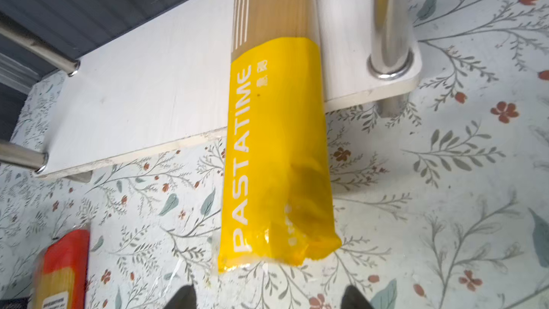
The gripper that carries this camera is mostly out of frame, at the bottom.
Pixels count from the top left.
What 3D move, in the hand's own frame, puts the fingertips on the yellow bag at column 273, row 121 (centimeters)? Use signs: + is right and down and forward. Answer: [0.6, -2.7, 10.6]
